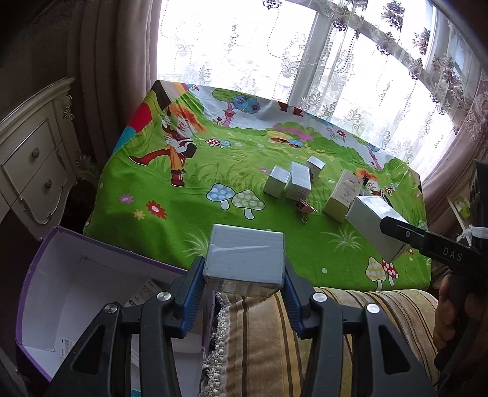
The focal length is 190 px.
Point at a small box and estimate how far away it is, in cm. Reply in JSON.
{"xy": [244, 262], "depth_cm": 9.9}
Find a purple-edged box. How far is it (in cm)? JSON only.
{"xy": [94, 279], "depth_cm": 26.8}
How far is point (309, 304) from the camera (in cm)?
7.4
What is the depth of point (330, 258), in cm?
28.6
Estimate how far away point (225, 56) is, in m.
0.521
